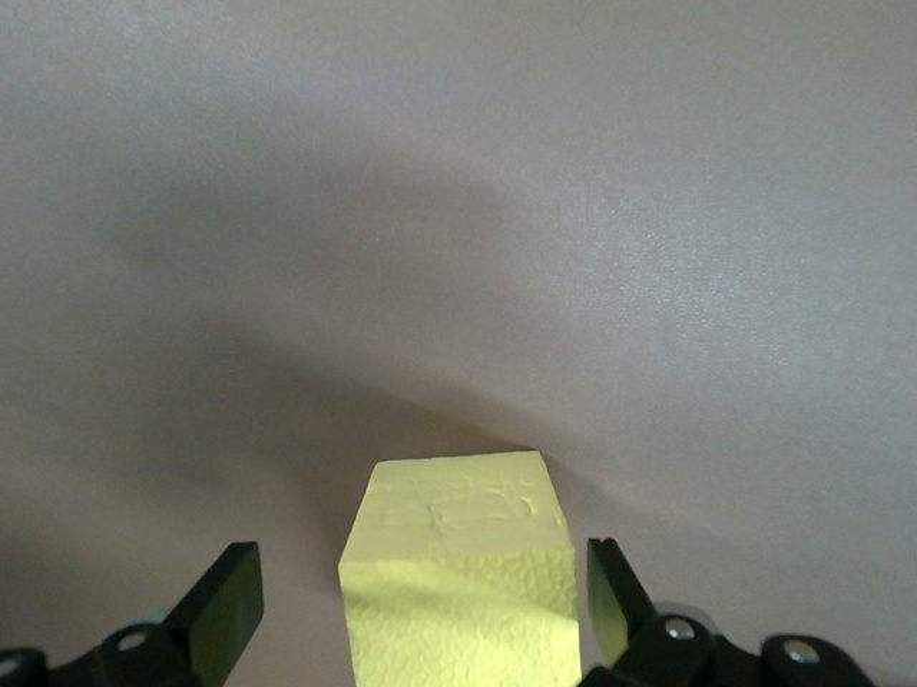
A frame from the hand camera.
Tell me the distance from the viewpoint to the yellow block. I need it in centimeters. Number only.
13.6
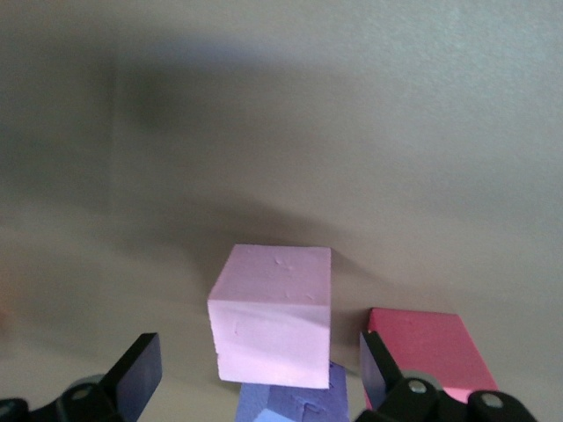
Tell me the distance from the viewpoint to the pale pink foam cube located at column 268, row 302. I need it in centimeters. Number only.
17.1
